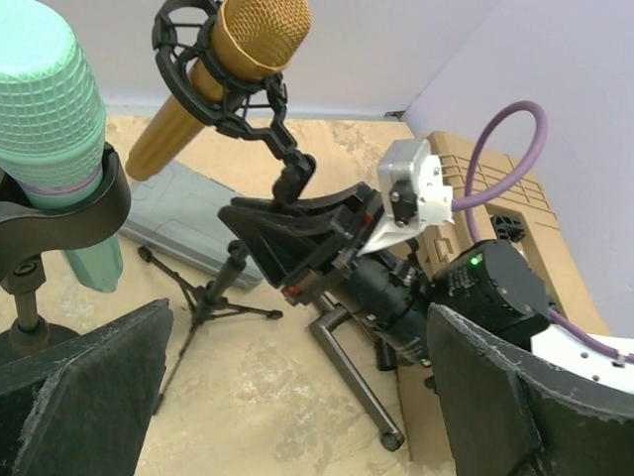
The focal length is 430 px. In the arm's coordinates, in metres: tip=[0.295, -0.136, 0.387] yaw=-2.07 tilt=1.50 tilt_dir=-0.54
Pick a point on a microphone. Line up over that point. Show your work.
Microphone: at (17, 71)
Spot straight below the gripper: (144, 473)
Error right in the picture ≈ -0.101 m
Error up in the picture ≈ 0.043 m
Picture right, in the arm's axes = (cos(yaw), sin(yaw)) = (cos(-2.07), sin(-2.07)) = (-0.479, -0.878)
Picture up, in the arm's axes = (-sin(yaw), cos(yaw)) = (0.878, -0.479)
Move = error right × picture right + error up × picture up = -0.101 × (-0.479, -0.878) + 0.043 × (0.878, -0.479) = (0.086, 0.068) m
Target = tip + move = (0.295, -0.136) + (0.086, 0.068) = (0.381, -0.068) m
Length of the move = √(0.086² + 0.068²) = 0.110 m
Lined up already (within 0.02 m)? 0.110 ≥ 0.02, so no
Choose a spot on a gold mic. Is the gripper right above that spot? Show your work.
Gold mic: at (262, 27)
Spot straight below the gripper: (144, 473)
Error right in the picture ≈ -0.031 m, ignoring height (the point only appears right of the landing spot because of the viewpoint)
Error up in the picture ≈ 0.159 m
Picture right, in the arm's axes = (cos(yaw), sin(yaw)) = (cos(-2.07), sin(-2.07)) = (-0.479, -0.878)
Picture up, in the arm's axes = (-sin(yaw), cos(yaw)) = (0.878, -0.479)
Move = error right × picture right + error up × picture up = -0.031 × (-0.479, -0.878) + 0.159 × (0.878, -0.479) = (0.154, -0.049) m
Target = tip + move = (0.295, -0.136) + (0.154, -0.049) = (0.449, -0.185) m
Length of the move = √(0.154² + (-0.049)²) = 0.162 m
Lined up (within 0.02 m)? 0.162 ≥ 0.02, so no
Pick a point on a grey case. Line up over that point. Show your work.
Grey case: at (174, 223)
Spot straight below the gripper: (144, 473)
Error right in the picture ≈ -0.034 m, ignoring height (the point only appears right of the landing spot because of the viewpoint)
Error up in the picture ≈ 0.261 m
Picture right, in the arm's axes = (cos(yaw), sin(yaw)) = (cos(-2.07), sin(-2.07)) = (-0.479, -0.878)
Picture up, in the arm's axes = (-sin(yaw), cos(yaw)) = (0.878, -0.479)
Move = error right × picture right + error up × picture up = -0.034 × (-0.479, -0.878) + 0.261 × (0.878, -0.479) = (0.245, -0.095) m
Target = tip + move = (0.295, -0.136) + (0.245, -0.095) = (0.540, -0.231) m
Length of the move = √(0.245² + (-0.095)²) = 0.263 m
Lined up already (within 0.02 m)? 0.263 ≥ 0.02, so no
